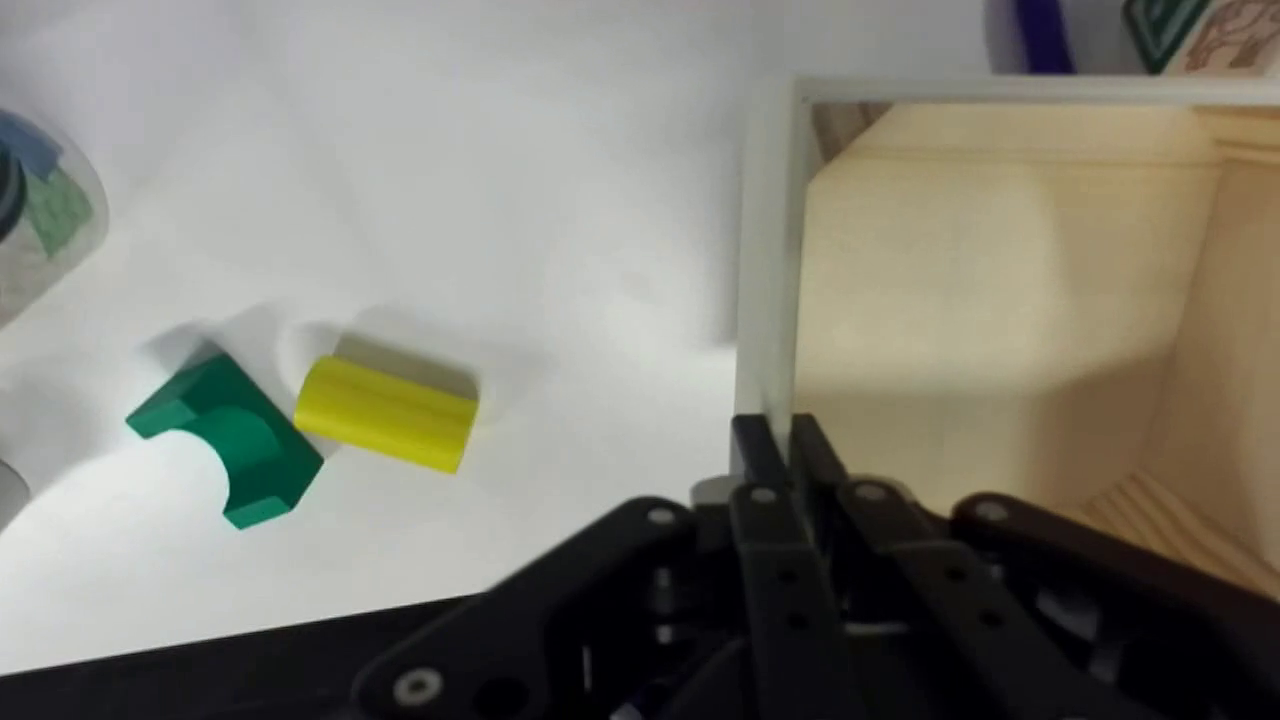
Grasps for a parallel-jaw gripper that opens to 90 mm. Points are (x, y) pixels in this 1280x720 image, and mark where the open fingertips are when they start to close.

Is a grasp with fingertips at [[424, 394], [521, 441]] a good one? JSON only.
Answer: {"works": false, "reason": "finger_hits_object"}

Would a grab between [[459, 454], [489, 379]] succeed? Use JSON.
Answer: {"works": true}

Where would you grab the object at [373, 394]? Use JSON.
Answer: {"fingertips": [[287, 354], [507, 428]]}

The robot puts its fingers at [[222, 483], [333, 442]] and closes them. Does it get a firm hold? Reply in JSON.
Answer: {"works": true}

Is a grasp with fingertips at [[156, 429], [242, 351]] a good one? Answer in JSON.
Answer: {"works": true}

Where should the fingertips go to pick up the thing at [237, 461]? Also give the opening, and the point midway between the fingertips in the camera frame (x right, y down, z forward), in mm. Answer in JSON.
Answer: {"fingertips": [[144, 367], [315, 498]], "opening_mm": 82, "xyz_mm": [-164, 29, 294]}

